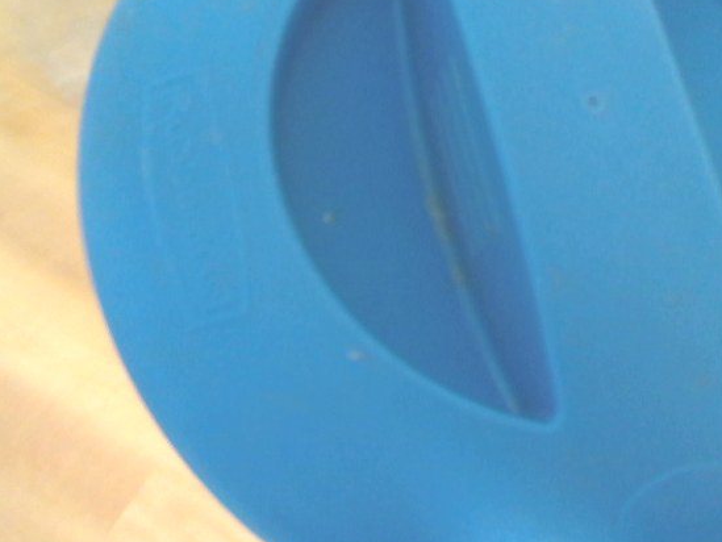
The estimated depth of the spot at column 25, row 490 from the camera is 43.8 centimeters.
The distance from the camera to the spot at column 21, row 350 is 44.4 centimeters.
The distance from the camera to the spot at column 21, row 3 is 46.2 centimeters.
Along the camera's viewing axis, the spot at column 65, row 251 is 45.2 centimeters out.
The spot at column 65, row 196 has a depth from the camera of 45.5 centimeters.
